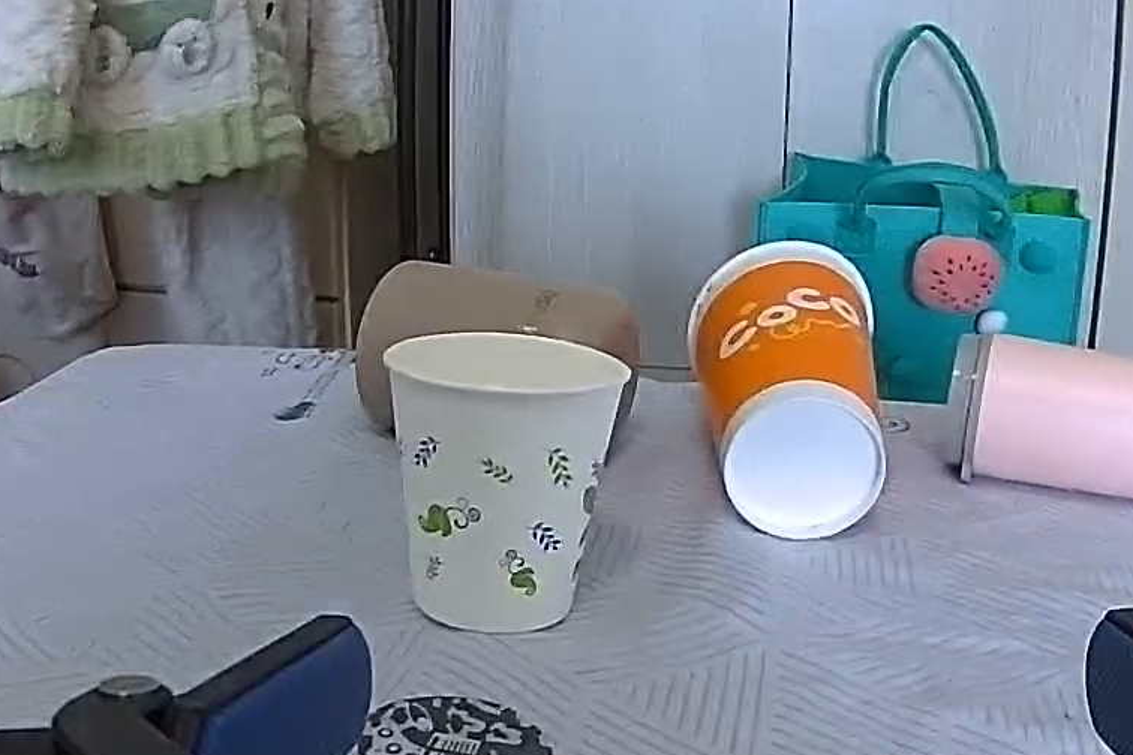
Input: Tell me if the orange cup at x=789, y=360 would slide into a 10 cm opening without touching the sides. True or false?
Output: true
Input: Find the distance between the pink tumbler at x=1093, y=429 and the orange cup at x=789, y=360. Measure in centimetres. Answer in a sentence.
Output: The Euclidean distance from the pink tumbler at x=1093, y=429 to the orange cup at x=789, y=360 measures 13.6 cm.
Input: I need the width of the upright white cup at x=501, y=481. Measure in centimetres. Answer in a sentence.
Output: In reality, the upright white cup at x=501, y=481 is 6.0 cm wide.
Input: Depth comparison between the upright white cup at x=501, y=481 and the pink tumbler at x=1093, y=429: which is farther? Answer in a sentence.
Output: Of the upright white cup at x=501, y=481 and the pink tumbler at x=1093, y=429, the one farther from the camera is the pink tumbler.
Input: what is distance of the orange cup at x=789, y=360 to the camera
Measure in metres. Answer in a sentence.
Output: The orange cup at x=789, y=360 appears at a camera distance of 0.423 m.
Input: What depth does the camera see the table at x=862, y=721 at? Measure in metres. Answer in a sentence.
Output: In this image, the depth of the table at x=862, y=721 is roughly 0.302 m.
